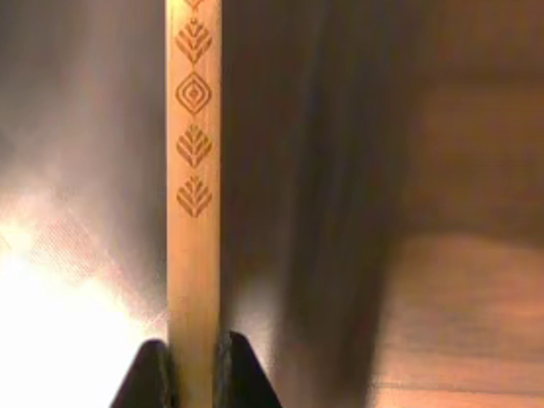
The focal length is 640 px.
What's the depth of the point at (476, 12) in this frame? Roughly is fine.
4 inches from the camera.
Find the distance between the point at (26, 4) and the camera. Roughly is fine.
4 inches, roughly.
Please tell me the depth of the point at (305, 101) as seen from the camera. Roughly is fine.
4 inches, roughly.
